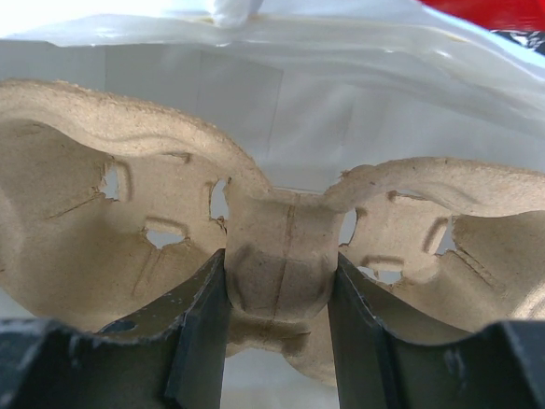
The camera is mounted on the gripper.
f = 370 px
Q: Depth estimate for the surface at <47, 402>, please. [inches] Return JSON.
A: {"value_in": 1.4}
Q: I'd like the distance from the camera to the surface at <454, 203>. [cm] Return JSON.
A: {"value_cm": 11.0}
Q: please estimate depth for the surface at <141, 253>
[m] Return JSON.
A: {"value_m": 0.167}
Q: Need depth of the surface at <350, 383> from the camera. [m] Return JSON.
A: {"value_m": 0.086}
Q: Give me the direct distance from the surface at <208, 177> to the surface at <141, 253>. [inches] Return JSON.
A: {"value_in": 1.9}
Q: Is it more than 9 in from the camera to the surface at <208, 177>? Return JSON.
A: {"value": false}
